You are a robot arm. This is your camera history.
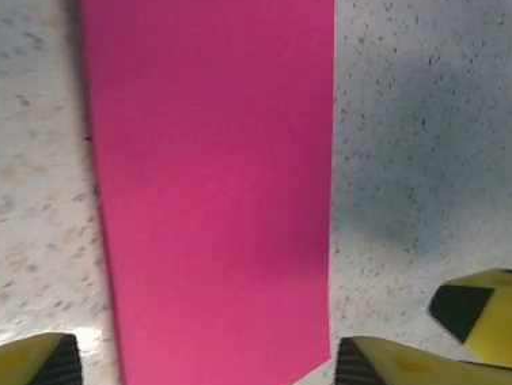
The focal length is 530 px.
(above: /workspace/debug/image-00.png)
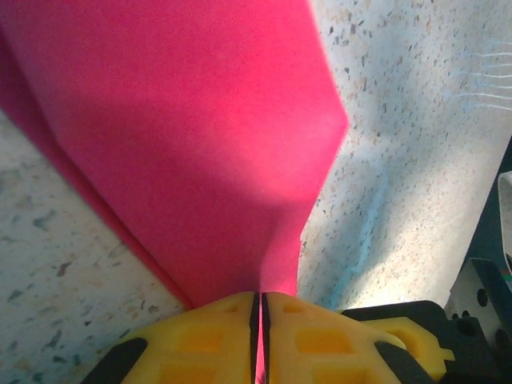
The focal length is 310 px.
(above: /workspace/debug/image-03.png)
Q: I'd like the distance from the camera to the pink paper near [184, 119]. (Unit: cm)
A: about 6.0 cm
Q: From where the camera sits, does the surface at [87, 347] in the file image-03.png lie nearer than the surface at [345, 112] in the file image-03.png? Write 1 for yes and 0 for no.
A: 1
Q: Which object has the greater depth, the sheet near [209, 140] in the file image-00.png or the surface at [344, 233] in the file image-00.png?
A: the surface at [344, 233] in the file image-00.png
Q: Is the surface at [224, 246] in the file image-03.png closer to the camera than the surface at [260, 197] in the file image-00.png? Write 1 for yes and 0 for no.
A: 1
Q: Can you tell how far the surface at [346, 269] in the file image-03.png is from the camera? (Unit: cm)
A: about 14.9 cm
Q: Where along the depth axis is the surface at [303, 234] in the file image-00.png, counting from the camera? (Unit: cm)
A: about 22.5 cm
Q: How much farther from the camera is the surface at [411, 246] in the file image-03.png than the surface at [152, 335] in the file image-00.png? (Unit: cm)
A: 5.4 cm
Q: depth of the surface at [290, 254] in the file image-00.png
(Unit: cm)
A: about 22.1 cm
